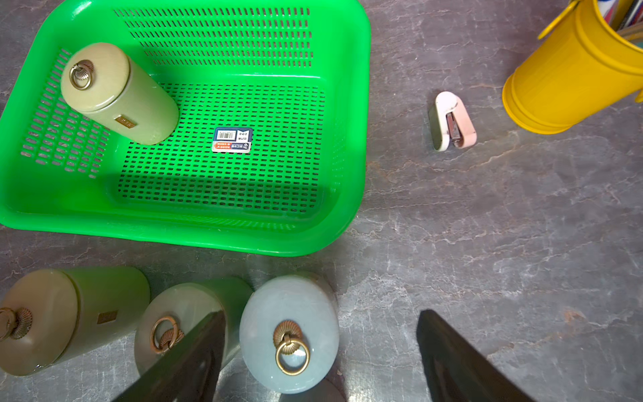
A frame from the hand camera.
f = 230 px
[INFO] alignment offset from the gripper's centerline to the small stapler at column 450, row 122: right by 0.16 meters / up by 0.04 meters
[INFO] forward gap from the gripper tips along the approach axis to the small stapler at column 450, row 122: 0.22 meters
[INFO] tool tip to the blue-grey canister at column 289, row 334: 0.09 meters
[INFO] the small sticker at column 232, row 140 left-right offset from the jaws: left by 0.12 meters
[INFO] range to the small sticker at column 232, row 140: 0.31 meters
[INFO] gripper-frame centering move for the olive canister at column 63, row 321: left by 0.22 meters / down by 0.09 meters
